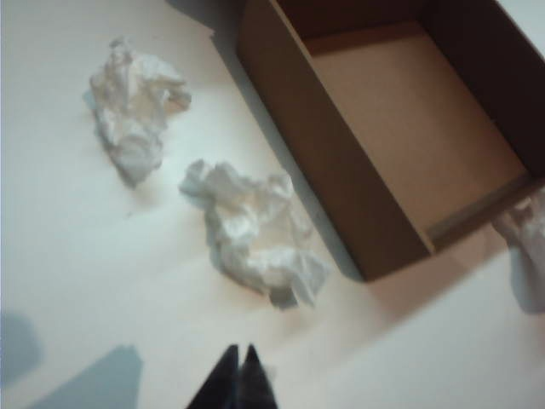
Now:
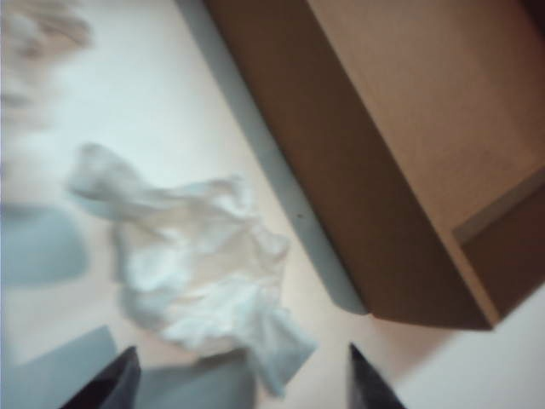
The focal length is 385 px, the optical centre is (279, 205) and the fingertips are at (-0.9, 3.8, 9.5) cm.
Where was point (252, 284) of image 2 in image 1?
[291, 248]
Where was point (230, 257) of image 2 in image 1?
[277, 231]
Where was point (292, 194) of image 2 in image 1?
[312, 202]
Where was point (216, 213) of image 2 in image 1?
[272, 197]
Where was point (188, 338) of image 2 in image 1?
[259, 267]
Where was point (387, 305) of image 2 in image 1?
[375, 266]
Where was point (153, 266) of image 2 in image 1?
[237, 226]
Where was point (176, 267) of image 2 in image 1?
[251, 227]
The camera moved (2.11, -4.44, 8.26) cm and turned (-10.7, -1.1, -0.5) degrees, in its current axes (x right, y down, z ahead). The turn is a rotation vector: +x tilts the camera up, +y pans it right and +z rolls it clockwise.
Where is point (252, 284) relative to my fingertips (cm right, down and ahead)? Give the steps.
Same point in image 1: (291, 248)
Lens distortion: small
Corrected for the turn = (291, 248) rotated by (10.7, 1.1, 0.5) degrees = (298, 176)
Parallax in y = 176 - 284 = -108 px
Pixels from centre = 176 - 205 = -29 px
Depth = (focal length × move down - pixels from centre × move ahead) / parallax = (385 × (-4.44) - (-29) × 8.26) / (-108) = (-1709.4 - (-239.54)) / (-108) = -1469.86 / (-108) = 13.6 cm
Right of the camera = (x - centre x) × depth / focal length = (252 - 279) × 13.6 / 385 = -1.0 cm
Down from the camera = (y - centre y) × depth / focal length = (284 - 205) × 13.6 / 385 = 2.8 cm
From the fingertips = (right, down, depth) - fingertips = (-1.0, 2.8, 13.6) - (-0.9, 3.8, 9.5) = (-0.1, -1.0, 4.1) cm
Between the fingers? no
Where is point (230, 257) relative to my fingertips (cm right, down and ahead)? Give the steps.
Same point in image 1: (277, 231)
Lens distortion: small
Corrected for the turn = (277, 231) rotated by (10.7, 1.1, 0.5) degrees = (285, 159)
Parallax in y = 159 - 257 = -98 px
Pixels from centre = 159 - 205 = -46 px
Depth = (focal length × move down - pixels from centre × move ahead) / parallax = (385 × (-4.44) - (-46) × 8.26) / (-98) = (-1709.4 - (-379.96)) / (-98) = -1329.44 / (-98) = 13.6 cm
Right of the camera = (x - centre x) × depth / focal length = (230 - 279) × 13.6 / 385 = -1.7 cm
Down from the camera = (y - centre y) × depth / focal length = (257 - 205) × 13.6 / 385 = 1.8 cm
From the fingertips = (right, down, depth) - fingertips = (-1.7, 1.8, 13.6) - (-0.9, 3.8, 9.5) = (-0.8, -2.0, 4.1) cm
Between the fingers? no
